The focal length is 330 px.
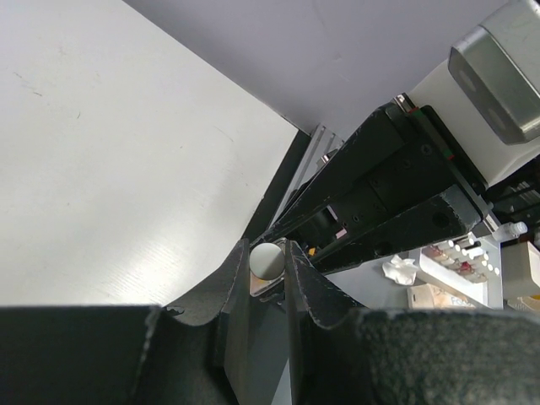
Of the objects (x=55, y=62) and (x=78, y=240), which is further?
(x=55, y=62)

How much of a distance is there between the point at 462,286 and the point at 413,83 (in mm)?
490

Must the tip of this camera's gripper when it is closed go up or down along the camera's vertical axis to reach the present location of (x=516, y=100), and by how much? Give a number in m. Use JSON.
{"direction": "up", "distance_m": 0.053}

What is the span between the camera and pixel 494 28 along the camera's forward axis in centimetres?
10.8

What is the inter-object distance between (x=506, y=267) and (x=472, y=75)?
2.37 m

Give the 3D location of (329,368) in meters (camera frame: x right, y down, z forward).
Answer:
(0.008, 0.023, 0.046)

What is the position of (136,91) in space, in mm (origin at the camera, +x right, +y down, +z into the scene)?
(-255, -219, 620)

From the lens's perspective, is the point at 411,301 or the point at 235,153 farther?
the point at 411,301

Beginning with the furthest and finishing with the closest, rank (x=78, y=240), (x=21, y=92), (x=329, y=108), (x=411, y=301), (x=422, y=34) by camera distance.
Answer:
(x=329, y=108) > (x=411, y=301) > (x=422, y=34) > (x=21, y=92) > (x=78, y=240)

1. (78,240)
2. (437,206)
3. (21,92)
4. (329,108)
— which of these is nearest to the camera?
(437,206)

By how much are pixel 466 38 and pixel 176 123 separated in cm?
58.5

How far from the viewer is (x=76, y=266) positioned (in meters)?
0.47

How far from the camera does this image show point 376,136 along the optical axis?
0.16m

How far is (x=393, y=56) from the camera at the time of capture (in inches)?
24.20

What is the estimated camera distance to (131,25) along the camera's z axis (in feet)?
2.20

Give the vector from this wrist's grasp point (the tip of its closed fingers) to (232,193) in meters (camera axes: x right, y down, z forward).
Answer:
(-0.073, -0.044, 0.481)

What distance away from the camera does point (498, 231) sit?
2.721 feet

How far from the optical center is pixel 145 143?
59.0cm

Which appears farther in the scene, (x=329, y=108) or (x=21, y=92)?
(x=329, y=108)

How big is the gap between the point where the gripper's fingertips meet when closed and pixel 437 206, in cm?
8.1

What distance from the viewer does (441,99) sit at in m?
0.16

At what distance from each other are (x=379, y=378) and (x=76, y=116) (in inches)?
25.42

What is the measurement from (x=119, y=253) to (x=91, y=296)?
0.07m

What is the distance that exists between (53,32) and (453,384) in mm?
768

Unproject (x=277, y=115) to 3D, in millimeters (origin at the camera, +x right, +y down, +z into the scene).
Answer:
(12, -211, 756)

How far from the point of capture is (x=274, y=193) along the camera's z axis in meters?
0.68

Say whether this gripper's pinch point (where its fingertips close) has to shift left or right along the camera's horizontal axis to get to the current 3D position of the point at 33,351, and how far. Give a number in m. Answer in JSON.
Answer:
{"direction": "left", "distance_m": 0.022}
